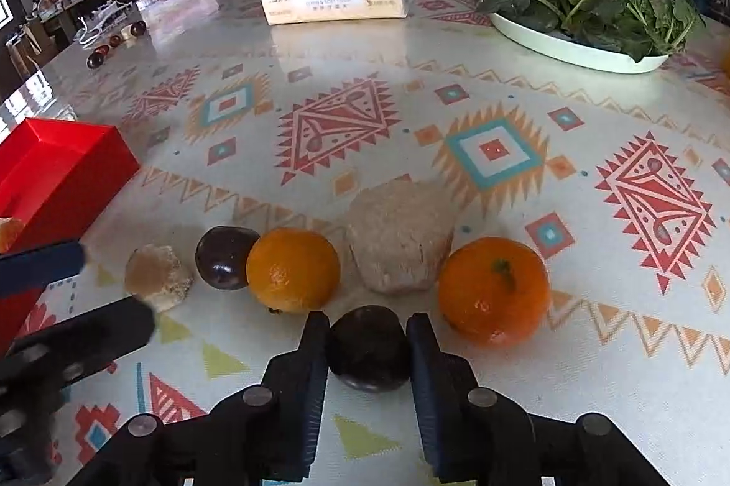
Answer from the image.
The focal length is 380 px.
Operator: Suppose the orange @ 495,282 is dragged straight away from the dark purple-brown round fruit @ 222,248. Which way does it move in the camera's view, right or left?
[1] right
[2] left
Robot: 1
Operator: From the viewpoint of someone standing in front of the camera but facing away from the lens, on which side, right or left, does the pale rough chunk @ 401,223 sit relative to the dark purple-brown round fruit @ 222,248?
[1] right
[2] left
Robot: 1
